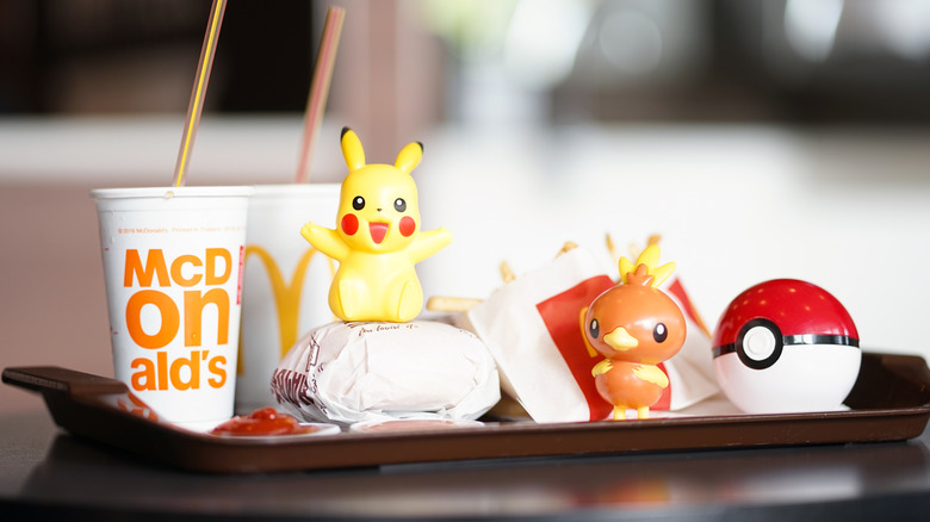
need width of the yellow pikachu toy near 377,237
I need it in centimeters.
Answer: Approximately 7.4 centimeters.
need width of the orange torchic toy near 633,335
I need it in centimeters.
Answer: Approximately 4.7 centimeters.
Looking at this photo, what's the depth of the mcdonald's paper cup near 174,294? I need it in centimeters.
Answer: Approximately 74.8 centimeters.
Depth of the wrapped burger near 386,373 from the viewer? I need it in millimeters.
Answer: Approximately 712 millimeters.
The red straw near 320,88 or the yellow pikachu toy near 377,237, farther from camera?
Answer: The red straw.
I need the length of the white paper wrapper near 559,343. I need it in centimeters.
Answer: Approximately 13.3 centimeters.
